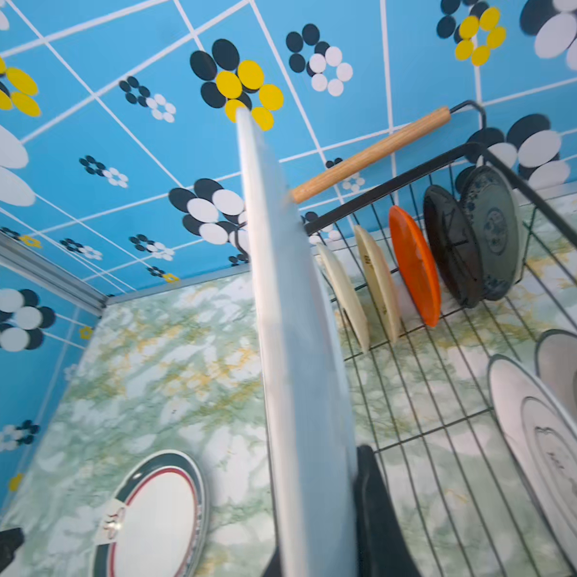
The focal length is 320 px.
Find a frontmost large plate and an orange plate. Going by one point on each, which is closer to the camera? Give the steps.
Frontmost large plate: at (567, 475), depth ≈ 23.0 cm
Orange plate: at (413, 255), depth ≈ 36.4 cm
Compare the depths: 23.0 < 36.4
Closer: frontmost large plate
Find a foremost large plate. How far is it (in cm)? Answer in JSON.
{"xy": [151, 532], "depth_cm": 43.3}
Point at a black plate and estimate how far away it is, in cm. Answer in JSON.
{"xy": [452, 239], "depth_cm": 36.3}
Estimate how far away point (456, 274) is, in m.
0.373
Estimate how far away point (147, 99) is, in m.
0.437
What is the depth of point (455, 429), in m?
0.367
